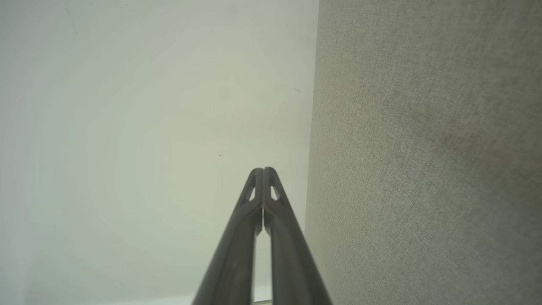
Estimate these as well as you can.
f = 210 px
Input: Is the point at (100, 248) nearer the camera than the point at (42, 39) is? Return a boolean.
Output: false
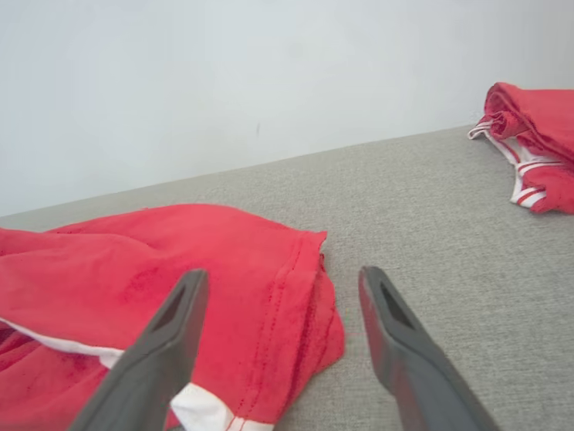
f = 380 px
Input: Is the point at (273, 115) nearer the camera than the point at (413, 393) is? Return a boolean.
Output: false
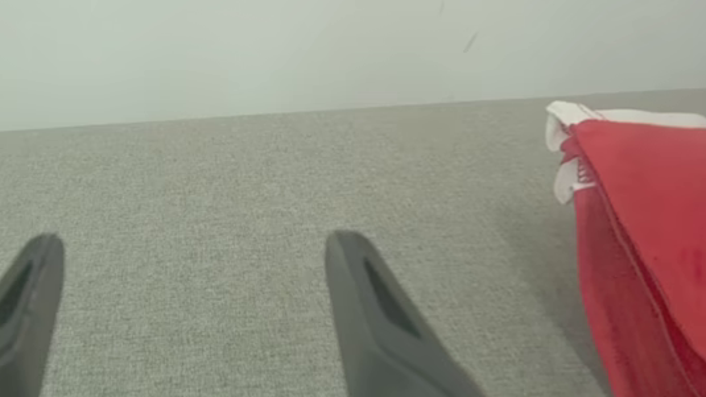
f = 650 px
Input: Is the point at (287, 228) nearer the camera than the point at (463, 326) is? Return a boolean.
Output: false
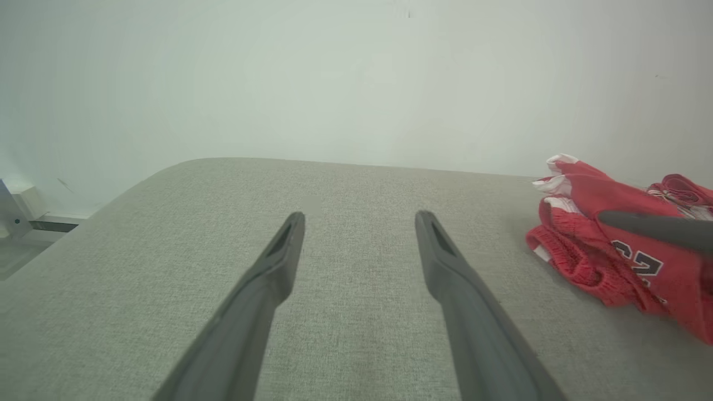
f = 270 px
Input: Is the point at (223, 238) nearer the camera than the point at (184, 201) is? Return a boolean.
Output: true
